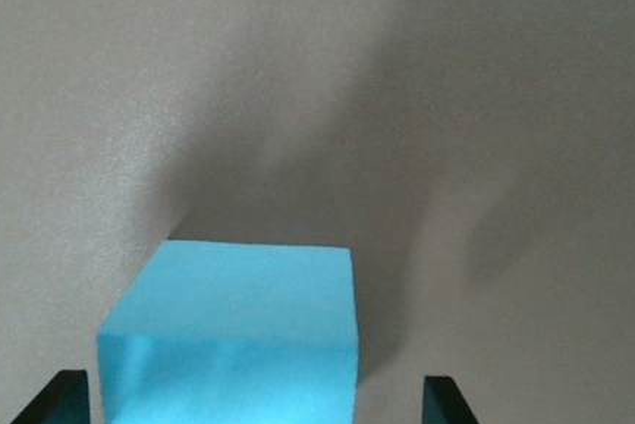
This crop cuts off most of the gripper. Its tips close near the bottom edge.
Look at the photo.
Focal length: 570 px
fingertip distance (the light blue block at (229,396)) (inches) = 1.3
